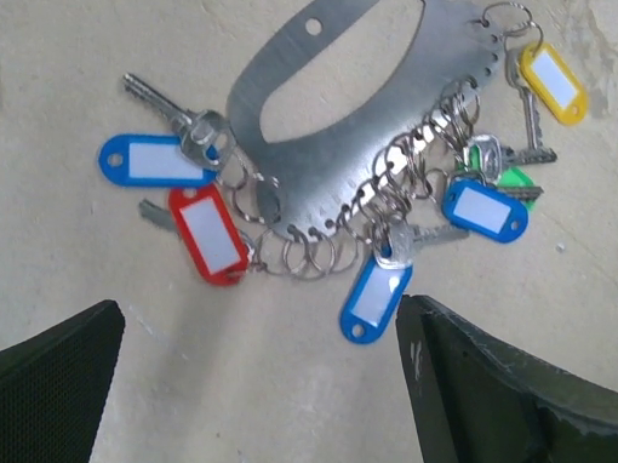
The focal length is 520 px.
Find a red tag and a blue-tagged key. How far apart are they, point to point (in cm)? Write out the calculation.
Red tag: pixel (216, 247), depth: about 22.3 cm
Blue-tagged key: pixel (141, 160), depth: about 21.4 cm
Offset across the image: about 4.7 cm
Depth offset = 22.3 - 21.4 = 0.9 cm
Straight-line distance = sqrt(offset across the image^2 + depth offset^2) = sqrt(4.7^2 + 0.9^2) = 4.8 cm
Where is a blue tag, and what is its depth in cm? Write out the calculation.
Position in the image: (381, 285)
Edge pixels: (352, 342), (388, 269)
Size in the image = sqrt((388 - 352)^2 + (342 - 269)^2) = 81 px
Physical size: about 3.8 cm
Depth = focal length * physical size / size in the image = 520 * 3.8 / 81 = 24.4 cm
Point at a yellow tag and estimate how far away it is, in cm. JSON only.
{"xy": [544, 72], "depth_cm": 26.2}
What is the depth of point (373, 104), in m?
0.243
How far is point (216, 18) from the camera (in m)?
0.226
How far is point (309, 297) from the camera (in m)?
0.236
